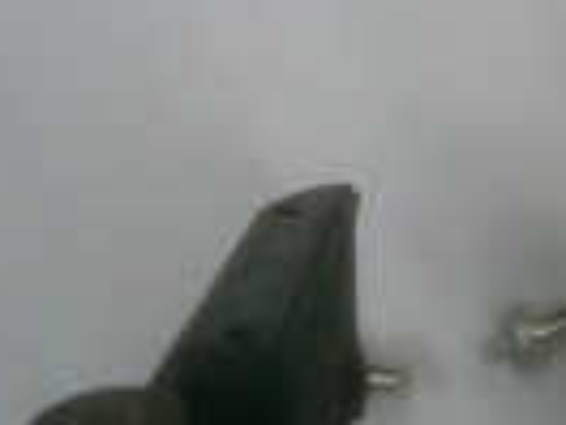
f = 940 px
Measured from the camera, the spot at pixel (100, 221) is 14.2 cm away.
The camera sees the spot at pixel (375, 15) at a depth of 13.5 cm.
Checking the spot at pixel (490, 182) against the spot at pixel (83, 422), the farther from the camera turns out to be the spot at pixel (490, 182).
From the viewpoint of this photo, the spot at pixel (207, 324) is 7.8 cm away.
Between the spot at pixel (135, 70) and the spot at pixel (289, 388), the greater distance from the camera belongs to the spot at pixel (135, 70).
